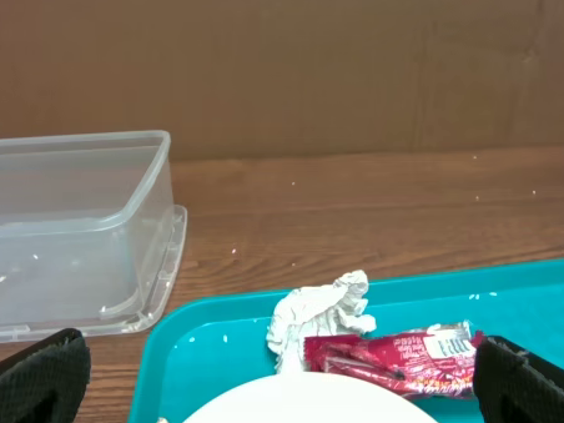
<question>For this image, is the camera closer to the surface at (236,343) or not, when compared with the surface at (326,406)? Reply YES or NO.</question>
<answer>NO</answer>
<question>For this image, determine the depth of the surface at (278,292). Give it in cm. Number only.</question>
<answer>33.0</answer>
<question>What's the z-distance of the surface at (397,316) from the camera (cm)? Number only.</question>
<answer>32.5</answer>
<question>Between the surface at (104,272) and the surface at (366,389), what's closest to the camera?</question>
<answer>surface at (366,389)</answer>
